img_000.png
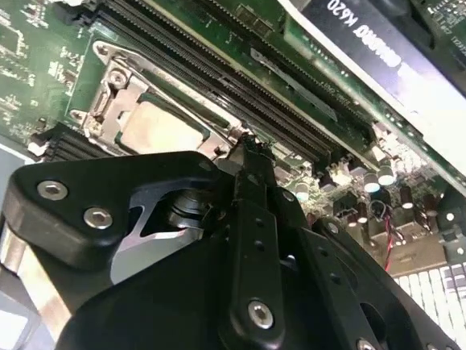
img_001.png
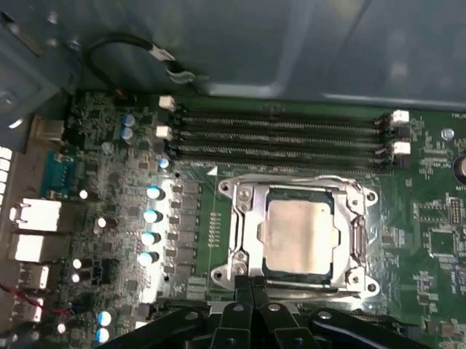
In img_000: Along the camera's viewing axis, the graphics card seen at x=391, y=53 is 0.062 metres out.
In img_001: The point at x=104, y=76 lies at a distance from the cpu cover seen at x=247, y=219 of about 0.122 metres.
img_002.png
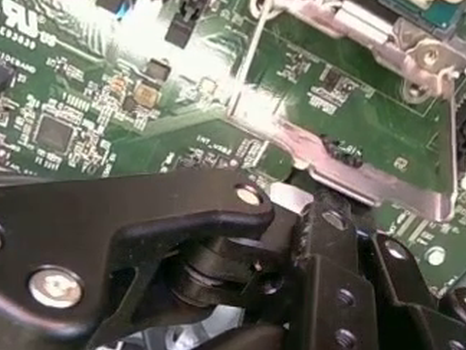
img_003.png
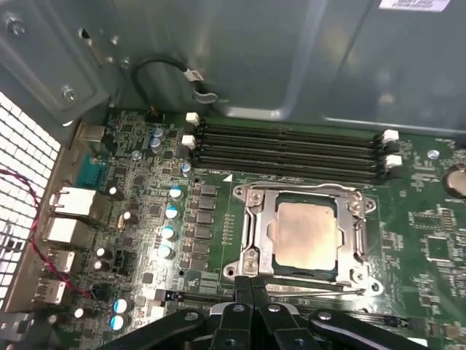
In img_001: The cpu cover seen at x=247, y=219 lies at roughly 0.179 metres from the camera.
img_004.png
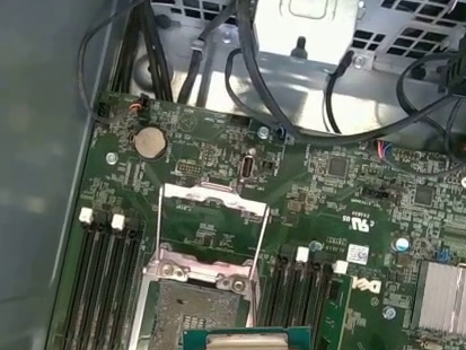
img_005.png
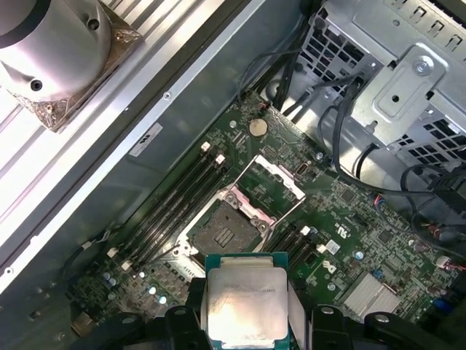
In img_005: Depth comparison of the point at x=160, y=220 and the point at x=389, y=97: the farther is the point at x=160, y=220.
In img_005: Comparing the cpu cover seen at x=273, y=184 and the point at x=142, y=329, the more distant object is the cpu cover seen at x=273, y=184.
